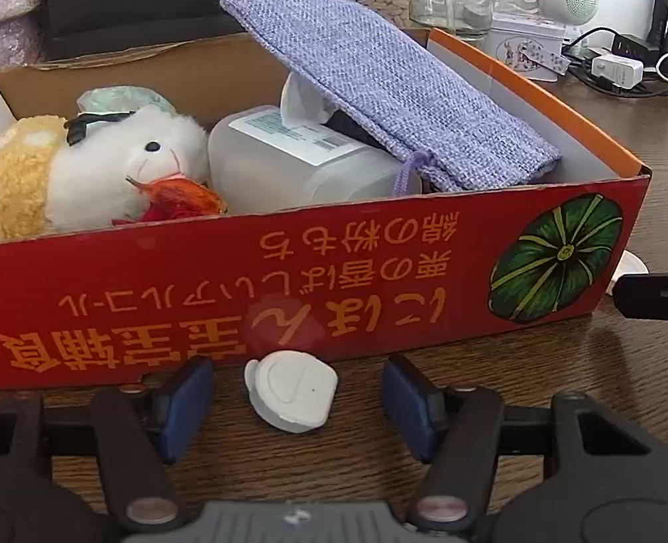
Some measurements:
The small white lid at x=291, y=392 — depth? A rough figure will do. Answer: 16 cm.
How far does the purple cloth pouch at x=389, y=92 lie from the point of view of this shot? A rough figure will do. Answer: 18 cm.
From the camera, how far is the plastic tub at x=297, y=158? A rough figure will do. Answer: 16 cm.
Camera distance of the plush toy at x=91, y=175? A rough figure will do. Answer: 19 cm.
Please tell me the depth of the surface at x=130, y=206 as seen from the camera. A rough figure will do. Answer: 19 cm.
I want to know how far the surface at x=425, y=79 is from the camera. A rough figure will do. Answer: 19 cm.
